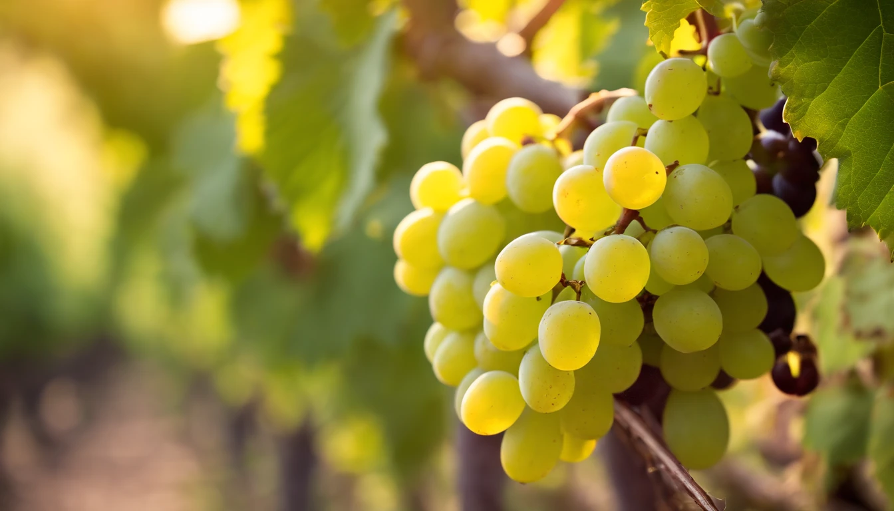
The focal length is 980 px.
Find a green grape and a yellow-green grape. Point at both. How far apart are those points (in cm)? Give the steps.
Green grape: at (697, 431), depth ≈ 26.8 cm
Yellow-green grape: at (531, 446), depth ≈ 26.2 cm
Gap in the image plane ≈ 4.6 cm
Depth gap = 26.8 - 26.2 = 0.6 cm
Straight-line distance = sqrt(gap in the image plane^2 + depth gap^2) = sqrt(4.6^2 + 0.6^2) = 4.6 cm
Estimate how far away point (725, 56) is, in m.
0.25
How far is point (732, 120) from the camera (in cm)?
26.0
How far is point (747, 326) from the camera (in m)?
0.26
